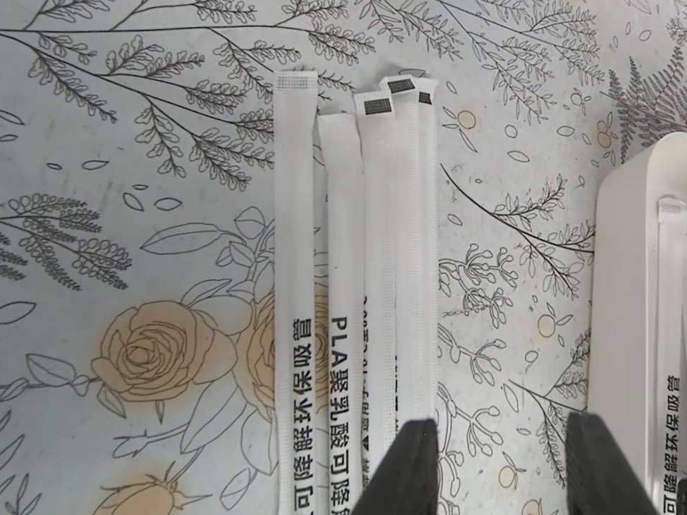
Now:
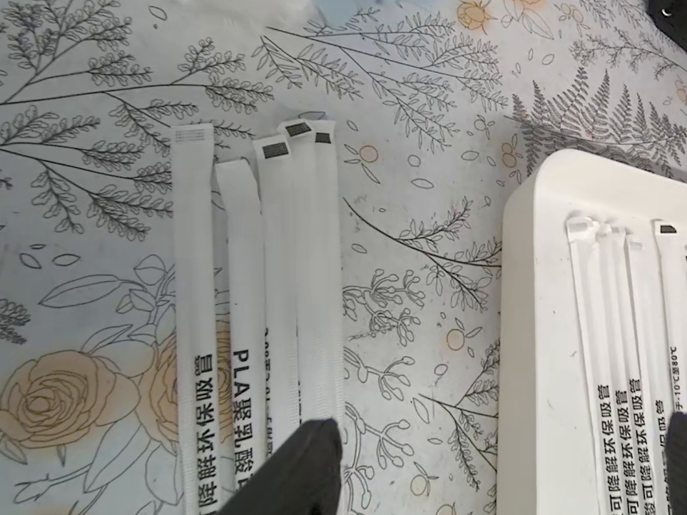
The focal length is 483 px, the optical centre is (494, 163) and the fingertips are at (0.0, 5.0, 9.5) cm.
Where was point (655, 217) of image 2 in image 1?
out of view
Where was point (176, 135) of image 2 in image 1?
[279, 80]
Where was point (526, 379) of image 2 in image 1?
[623, 376]
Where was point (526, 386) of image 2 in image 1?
[624, 384]
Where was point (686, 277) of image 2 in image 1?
out of view
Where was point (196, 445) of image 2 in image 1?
[293, 414]
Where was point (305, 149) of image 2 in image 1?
[409, 108]
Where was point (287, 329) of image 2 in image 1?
[384, 300]
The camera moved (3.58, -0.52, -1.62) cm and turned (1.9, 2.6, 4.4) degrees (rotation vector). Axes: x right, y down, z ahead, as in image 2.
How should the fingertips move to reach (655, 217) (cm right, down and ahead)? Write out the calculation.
In image 1: out of view, so can't triangulate
Estimated depth ≈ 29.3 cm
Right of the camera ≈ 9.8 cm
Down from the camera ≈ 3.1 cm
Offset = (right, down, depth) - fingertips = (9.8, 3.1, 29.3) - (0.0, 5.0, 9.5) = (9.8, -1.9, 19.8) cm
Would closing now pinch that exact spot? no
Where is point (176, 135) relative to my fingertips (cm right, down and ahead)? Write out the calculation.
In image 1: (279, 80)
Lens distortion: small
Without the rotation = (279, 80) rotated by (-1.9, -2.6, -4.4) degrees = (248, 113)
Shift in x = 248 - 176 = 72 px
Pixels from centre = 248 - 494 = -246 px
Depth = (focal length · move right - pixels from centre · move ahead) / shift = (483 · 3.58 - (-246) · (-1.62)) / 72 = (1729.14 - 398.52) / 72 = 1330.62 / 72 = 18.5 cm
Right of the camera = (x - centre x) · depth / focal length = (176 - 494) · 18.5 / 483 = -12.2 cm
Down from the camera = (y - centre y) · depth / focal length = (135 - 163) · 18.5 / 483 = -1.1 cm
Offset = (right, down, depth) - fingertips = (-12.2, -1.1, 18.5) - (0.0, 5.0, 9.5) = (-12.2, -6.1, 9.0) cm
Would closing now pinch that exact spot? no
